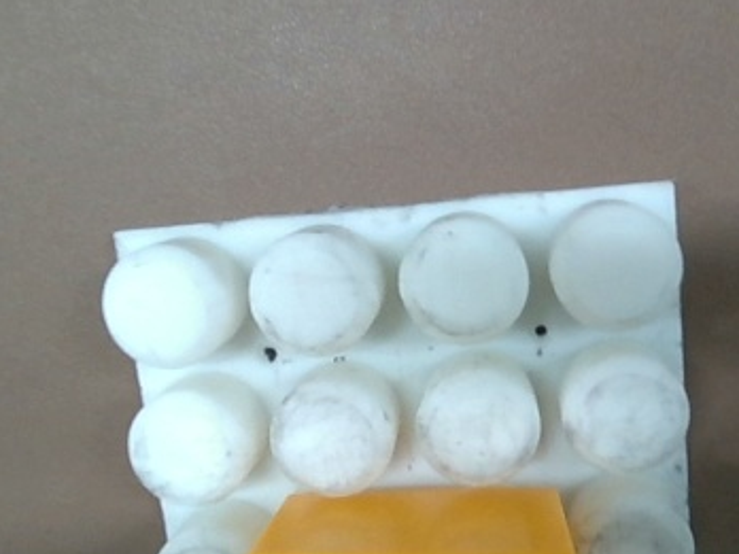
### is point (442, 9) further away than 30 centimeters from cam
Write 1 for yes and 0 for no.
0

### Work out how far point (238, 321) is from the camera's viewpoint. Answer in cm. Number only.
18.8

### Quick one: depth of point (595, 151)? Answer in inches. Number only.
7.2

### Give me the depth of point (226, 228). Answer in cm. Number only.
19.4

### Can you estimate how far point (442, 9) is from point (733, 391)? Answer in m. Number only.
0.112

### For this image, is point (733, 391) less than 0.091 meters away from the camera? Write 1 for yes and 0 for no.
0

